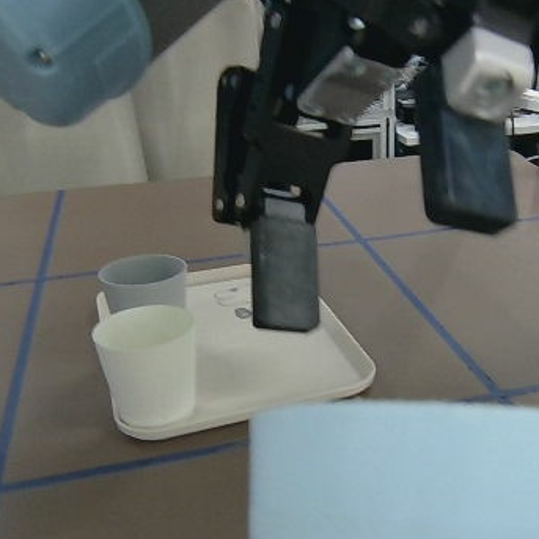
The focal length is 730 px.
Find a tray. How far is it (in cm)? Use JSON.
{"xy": [253, 370], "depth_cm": 66.1}
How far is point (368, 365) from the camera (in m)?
0.65
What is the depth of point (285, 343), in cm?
70.8
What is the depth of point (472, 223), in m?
0.25
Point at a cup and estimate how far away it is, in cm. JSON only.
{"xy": [145, 343], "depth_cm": 58.6}
